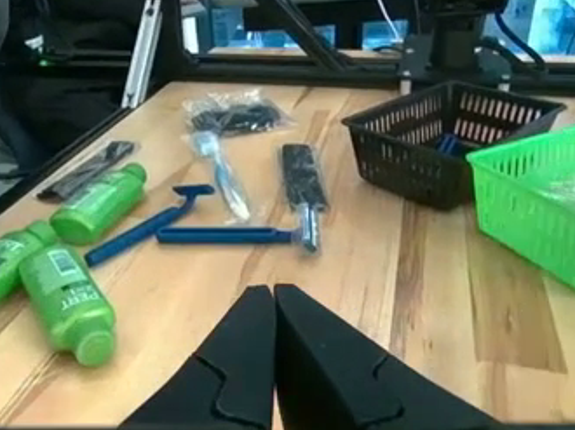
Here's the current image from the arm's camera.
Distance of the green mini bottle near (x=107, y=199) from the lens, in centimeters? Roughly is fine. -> 43
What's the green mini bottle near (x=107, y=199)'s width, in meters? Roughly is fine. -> 0.03
